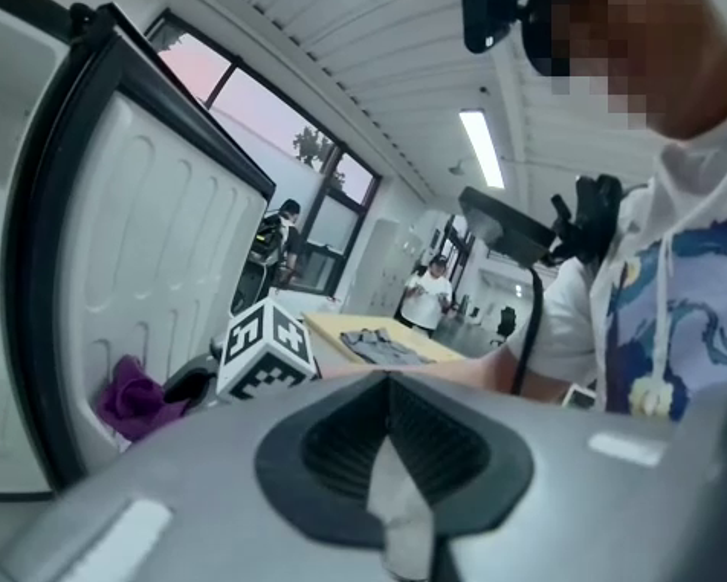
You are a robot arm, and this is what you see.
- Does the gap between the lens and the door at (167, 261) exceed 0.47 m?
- no
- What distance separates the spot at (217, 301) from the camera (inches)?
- 14 in
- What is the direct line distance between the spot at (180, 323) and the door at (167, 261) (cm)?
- 11 cm
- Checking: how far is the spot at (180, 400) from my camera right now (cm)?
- 21 cm
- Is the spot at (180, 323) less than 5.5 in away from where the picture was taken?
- no
